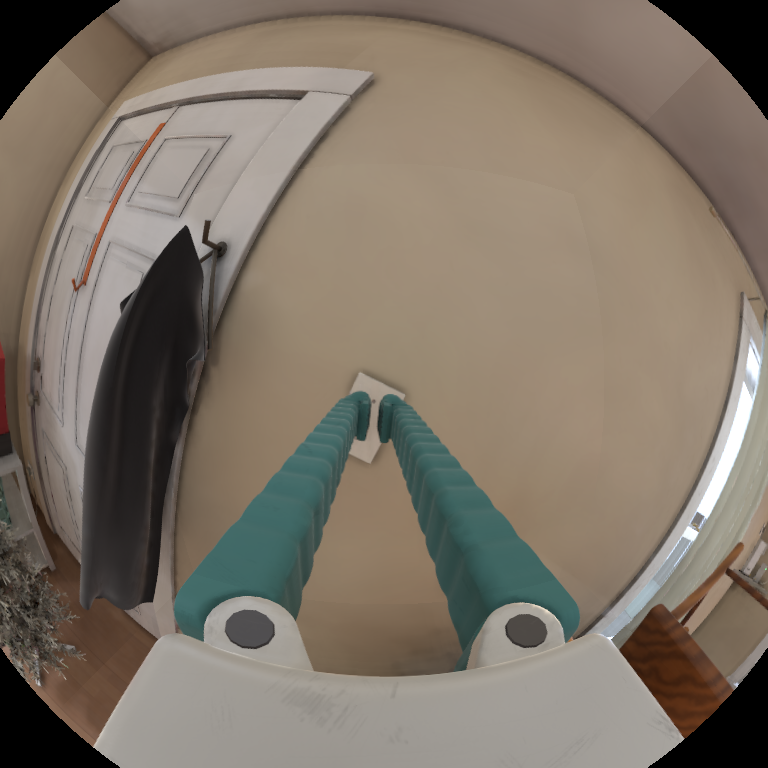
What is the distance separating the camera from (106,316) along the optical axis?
0.413 m

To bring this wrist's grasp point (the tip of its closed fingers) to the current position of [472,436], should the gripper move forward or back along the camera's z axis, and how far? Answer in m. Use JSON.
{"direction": "forward", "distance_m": 0.093}

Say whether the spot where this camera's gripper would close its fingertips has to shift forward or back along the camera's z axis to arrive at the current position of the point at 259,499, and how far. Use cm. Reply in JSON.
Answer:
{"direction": "back", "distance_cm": 21.7}

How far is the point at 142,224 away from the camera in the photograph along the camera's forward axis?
1.272 ft

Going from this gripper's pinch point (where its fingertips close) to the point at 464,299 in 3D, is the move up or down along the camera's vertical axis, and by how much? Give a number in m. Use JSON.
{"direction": "up", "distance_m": 0.153}

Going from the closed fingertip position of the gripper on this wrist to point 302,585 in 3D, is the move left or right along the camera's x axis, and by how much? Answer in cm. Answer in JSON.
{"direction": "left", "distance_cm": 1.7}

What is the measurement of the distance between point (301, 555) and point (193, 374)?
436 mm

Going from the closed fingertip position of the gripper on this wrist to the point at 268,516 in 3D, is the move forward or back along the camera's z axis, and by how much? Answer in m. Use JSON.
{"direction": "back", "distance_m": 0.224}

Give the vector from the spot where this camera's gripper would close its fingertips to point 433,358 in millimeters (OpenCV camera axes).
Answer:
(79, -70, 84)

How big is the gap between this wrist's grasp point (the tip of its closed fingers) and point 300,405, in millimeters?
154

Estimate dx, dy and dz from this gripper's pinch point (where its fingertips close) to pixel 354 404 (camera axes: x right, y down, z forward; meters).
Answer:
(-0.018, -0.014, -0.029)

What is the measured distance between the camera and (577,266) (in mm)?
352

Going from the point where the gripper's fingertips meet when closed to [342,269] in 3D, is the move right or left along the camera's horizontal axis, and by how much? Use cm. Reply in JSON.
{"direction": "left", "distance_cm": 4.9}

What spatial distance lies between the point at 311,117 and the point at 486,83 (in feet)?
1.219

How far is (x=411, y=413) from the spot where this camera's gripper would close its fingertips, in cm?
5.8

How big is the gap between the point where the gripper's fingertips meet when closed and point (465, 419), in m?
0.158

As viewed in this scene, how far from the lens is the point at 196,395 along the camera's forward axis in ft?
1.361

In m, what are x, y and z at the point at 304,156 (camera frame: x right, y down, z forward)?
(-0.133, -0.382, 0.349)

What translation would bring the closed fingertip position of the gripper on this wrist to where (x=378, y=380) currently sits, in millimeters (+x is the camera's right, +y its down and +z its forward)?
(3, -39, 92)

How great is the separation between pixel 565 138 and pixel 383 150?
1.228 ft
